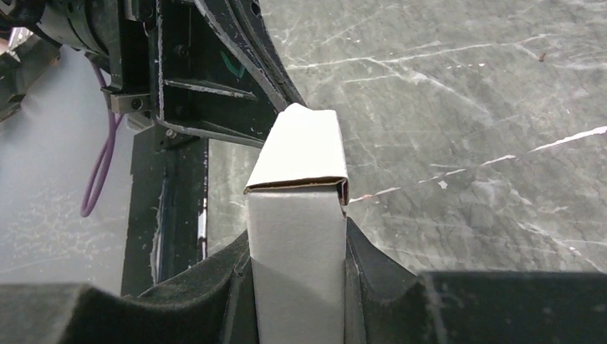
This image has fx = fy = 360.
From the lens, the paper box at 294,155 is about 104 millimetres away.
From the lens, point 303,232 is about 92 millimetres away.
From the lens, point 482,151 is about 311 millimetres away.
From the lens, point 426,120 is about 346 millimetres away.
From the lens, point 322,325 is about 100 millimetres away.
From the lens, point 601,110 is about 282 millimetres away.
